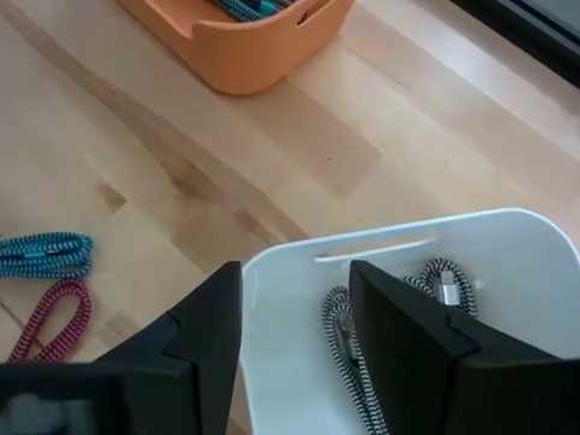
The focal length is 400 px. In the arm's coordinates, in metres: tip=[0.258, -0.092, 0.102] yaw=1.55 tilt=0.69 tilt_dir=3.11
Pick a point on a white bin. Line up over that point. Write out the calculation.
White bin: pixel (511, 278)
Spot straight below the gripper: (286, 315)
Error right in the picture ≈ 0.103 m
Error up in the picture ≈ 0.013 m
Picture right, in the arm's axes = (cos(yaw), sin(yaw)) = (cos(1.55), sin(1.55)) = (0.021, 1.000)
Picture up, in the arm's axes = (-sin(yaw), cos(yaw)) = (-1.000, 0.021)
Move = error right · picture right + error up · picture up = 0.103 · (0.021, 1.000) + 0.013 · (-1.000, 0.021) = (-0.011, 0.103) m
Goal = tip + move = (0.258, -0.092) + (-0.011, 0.103) = (0.247, 0.011) m
Distance to move = √((-0.011)² + 0.103²) = 0.104 m
Lined up before moving (within 0.02 m)? 0.104 ≥ 0.02, so no
